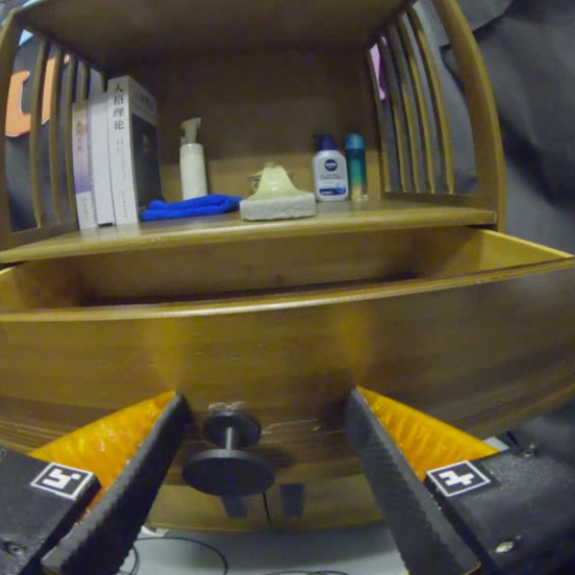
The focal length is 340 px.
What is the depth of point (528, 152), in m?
0.589
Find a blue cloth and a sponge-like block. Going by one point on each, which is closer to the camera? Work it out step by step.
Blue cloth: pixel (218, 203), depth ≈ 47.6 cm
Sponge-like block: pixel (273, 208), depth ≈ 30.8 cm
Compare the depths: 30.8 < 47.6
Answer: sponge-like block
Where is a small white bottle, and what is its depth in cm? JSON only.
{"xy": [328, 161], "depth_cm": 56.4}
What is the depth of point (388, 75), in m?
0.456
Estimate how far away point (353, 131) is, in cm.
58.5
